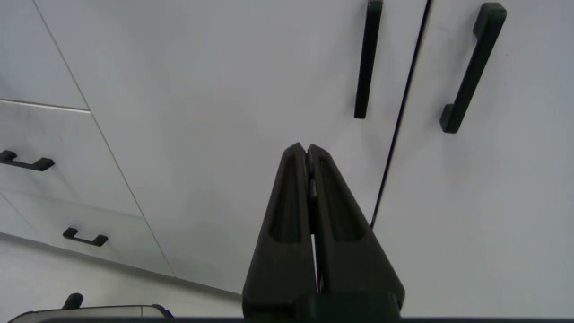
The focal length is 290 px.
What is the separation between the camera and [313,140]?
1.109 feet

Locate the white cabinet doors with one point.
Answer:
[224, 107]

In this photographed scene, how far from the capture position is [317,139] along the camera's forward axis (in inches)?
13.23

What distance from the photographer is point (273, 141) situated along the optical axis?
1.162ft

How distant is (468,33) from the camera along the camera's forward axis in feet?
0.779

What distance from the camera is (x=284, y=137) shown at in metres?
0.346
